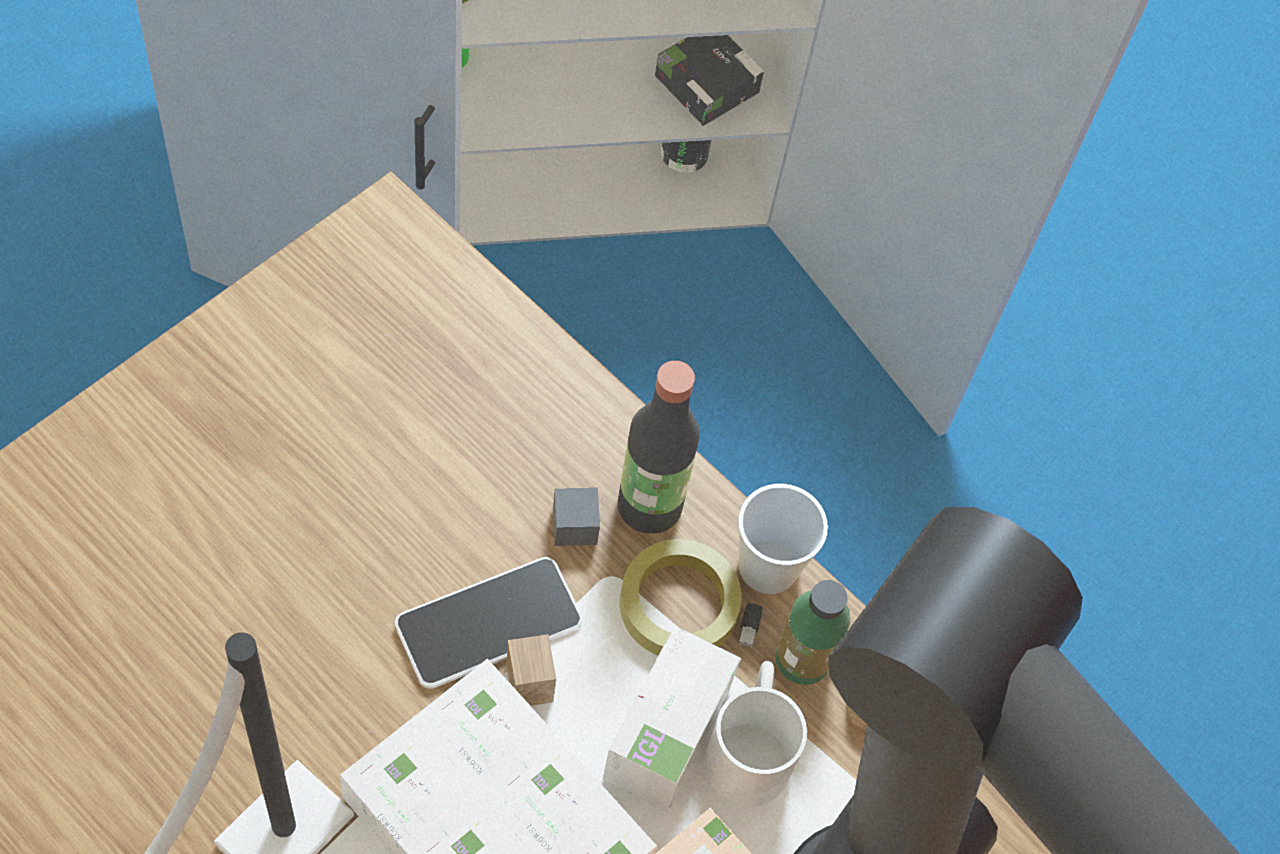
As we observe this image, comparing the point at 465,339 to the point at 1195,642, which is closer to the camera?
the point at 465,339

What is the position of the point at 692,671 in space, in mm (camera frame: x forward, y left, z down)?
(1625, -44, 203)

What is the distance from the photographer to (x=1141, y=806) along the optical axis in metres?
1.104

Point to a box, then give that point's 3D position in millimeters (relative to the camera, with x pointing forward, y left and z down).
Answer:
(670, 718), at (1603, -25, 239)

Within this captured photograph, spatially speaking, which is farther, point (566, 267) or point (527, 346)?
point (566, 267)

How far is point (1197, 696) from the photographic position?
2.549 m

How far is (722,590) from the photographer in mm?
1726

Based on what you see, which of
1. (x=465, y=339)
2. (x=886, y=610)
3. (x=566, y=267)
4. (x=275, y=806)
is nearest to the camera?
(x=886, y=610)

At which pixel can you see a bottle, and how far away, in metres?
(813, 633), 1.624 metres

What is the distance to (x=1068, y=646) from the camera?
2567 mm

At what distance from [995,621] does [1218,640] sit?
1.585 metres

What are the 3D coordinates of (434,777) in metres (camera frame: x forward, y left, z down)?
(1.577, 0.166, 0.283)

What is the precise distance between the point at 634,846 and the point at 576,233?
1387 mm

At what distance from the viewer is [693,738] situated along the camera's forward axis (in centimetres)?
159.7

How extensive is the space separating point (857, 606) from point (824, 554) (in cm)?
85.1

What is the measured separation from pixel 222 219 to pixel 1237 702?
57.85 inches

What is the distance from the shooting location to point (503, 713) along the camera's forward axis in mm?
1609

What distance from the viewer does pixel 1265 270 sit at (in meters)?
2.888

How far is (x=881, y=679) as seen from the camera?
3.714ft
